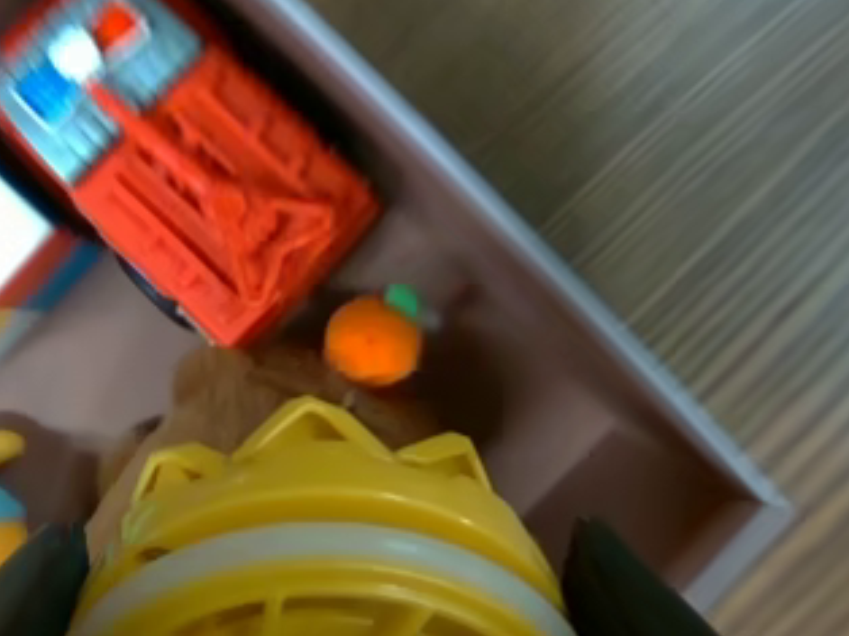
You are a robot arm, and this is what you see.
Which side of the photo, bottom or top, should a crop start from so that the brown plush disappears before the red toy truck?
bottom
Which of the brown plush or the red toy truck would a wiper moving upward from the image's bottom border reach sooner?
the brown plush
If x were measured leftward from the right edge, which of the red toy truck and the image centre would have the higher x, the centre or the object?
the object
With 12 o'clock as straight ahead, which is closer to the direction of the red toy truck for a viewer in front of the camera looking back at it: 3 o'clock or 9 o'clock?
3 o'clock
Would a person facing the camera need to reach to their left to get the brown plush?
no
